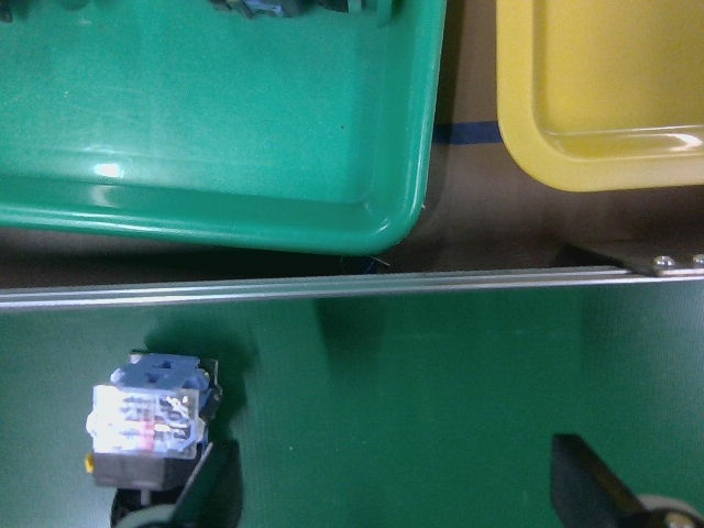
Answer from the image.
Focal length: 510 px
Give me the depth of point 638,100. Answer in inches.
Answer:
9.3 inches.
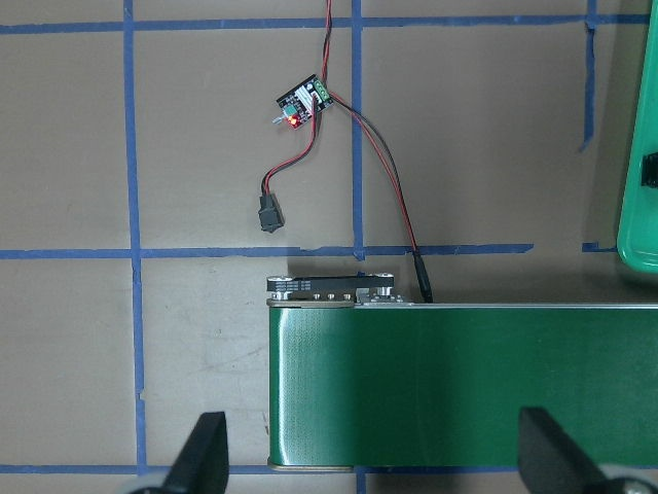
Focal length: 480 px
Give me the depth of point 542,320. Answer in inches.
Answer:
17.3 inches.
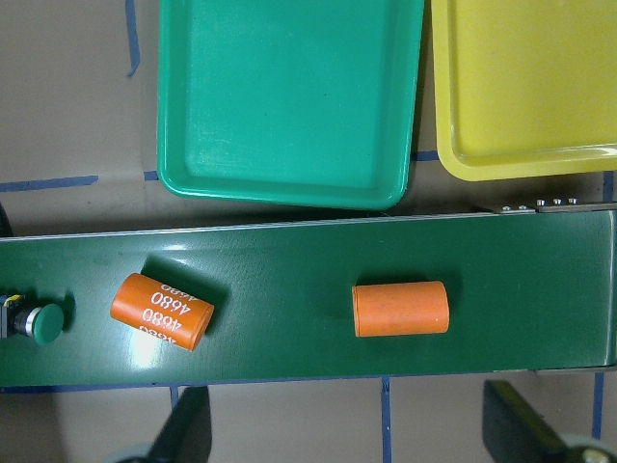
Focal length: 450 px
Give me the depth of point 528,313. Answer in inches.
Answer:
16.3 inches.
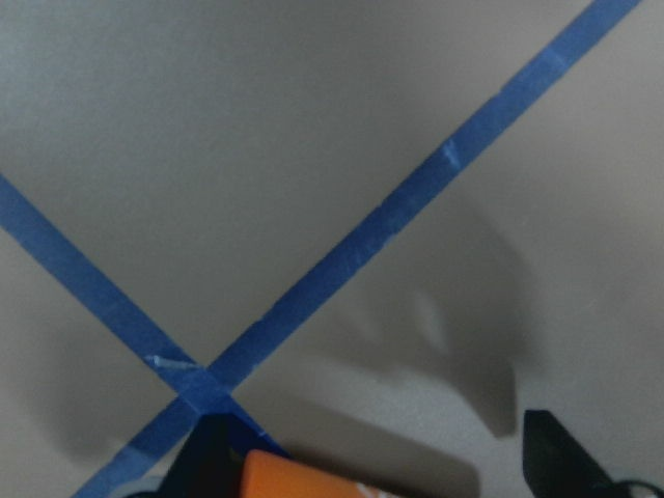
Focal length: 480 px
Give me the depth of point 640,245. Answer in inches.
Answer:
6.3 inches.
